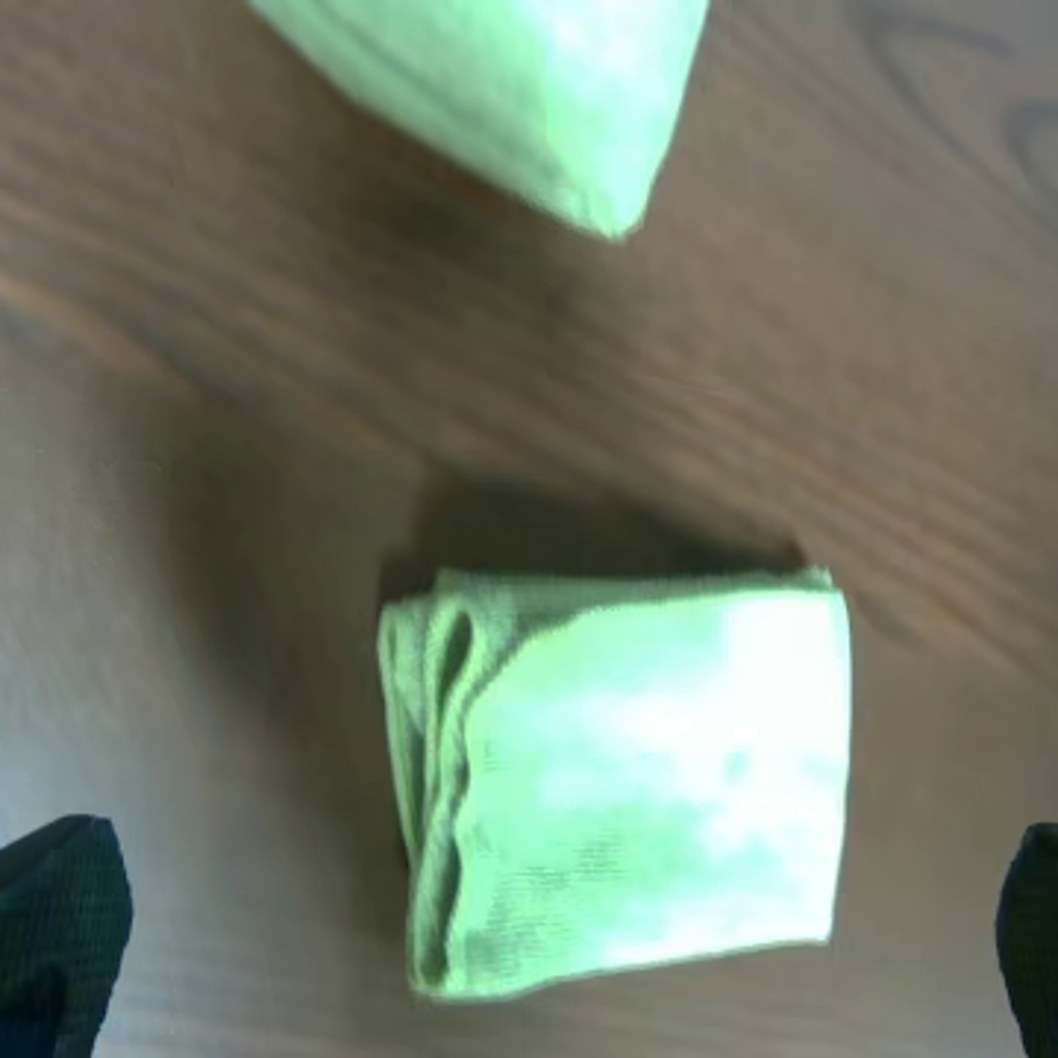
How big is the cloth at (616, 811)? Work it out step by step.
Real size ≈ 10.7 cm
Opposite edges: (615, 582), (618, 966)
Size in the image = √((618 − 615)² + (966 − 582)²) = 384 px
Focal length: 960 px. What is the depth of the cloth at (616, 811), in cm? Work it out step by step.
Depth = focal length × real size ÷ size in the image = 960 × 10.7 ÷ 384 = 26.8 cm
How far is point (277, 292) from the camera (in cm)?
27.3
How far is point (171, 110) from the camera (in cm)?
26.5
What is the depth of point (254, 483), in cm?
26.5
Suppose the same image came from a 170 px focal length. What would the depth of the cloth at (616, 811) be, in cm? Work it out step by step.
Depth = focal length × real size ÷ size in the image = 170 × 10.7 ÷ 384 = 4.7 cm
